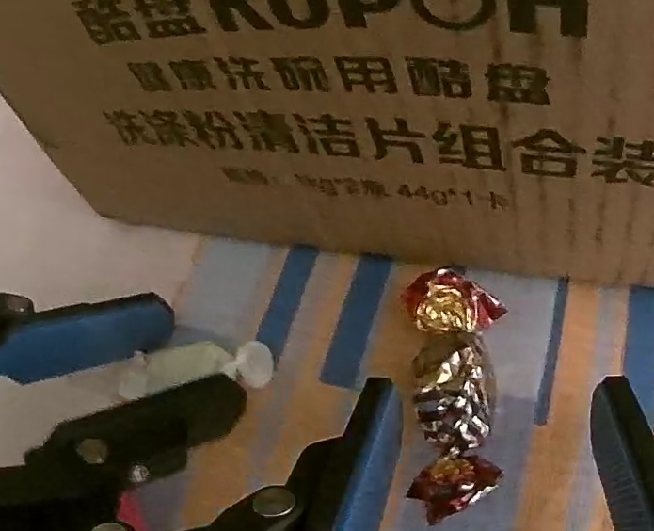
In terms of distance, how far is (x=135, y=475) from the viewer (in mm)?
118

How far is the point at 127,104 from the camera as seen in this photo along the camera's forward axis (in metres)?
0.134

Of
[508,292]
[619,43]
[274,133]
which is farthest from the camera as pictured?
[508,292]

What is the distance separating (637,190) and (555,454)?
0.063 metres

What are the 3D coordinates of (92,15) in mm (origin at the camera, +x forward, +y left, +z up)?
(109, 53, 50)

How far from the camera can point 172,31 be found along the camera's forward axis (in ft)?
0.345

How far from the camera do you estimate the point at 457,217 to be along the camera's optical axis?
0.129m

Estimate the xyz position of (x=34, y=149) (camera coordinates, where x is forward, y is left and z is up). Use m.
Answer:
(0.268, 0.155, 0.055)

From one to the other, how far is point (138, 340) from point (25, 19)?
92 millimetres

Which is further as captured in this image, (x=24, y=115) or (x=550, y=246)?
(x=24, y=115)

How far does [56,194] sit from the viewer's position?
0.782 ft

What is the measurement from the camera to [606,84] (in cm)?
7.9

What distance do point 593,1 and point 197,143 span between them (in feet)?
0.324

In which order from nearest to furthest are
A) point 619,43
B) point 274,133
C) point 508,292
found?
point 619,43
point 274,133
point 508,292

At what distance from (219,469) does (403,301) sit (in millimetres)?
68

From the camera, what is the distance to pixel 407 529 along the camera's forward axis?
0.408ft

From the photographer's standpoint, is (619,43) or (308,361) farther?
(308,361)

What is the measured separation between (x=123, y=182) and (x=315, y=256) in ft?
0.215

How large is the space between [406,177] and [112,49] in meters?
0.072

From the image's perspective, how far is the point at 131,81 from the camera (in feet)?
0.408

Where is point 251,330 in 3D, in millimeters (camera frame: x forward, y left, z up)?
(167, 22, -19)

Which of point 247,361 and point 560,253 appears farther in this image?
point 247,361

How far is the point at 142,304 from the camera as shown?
0.532 ft
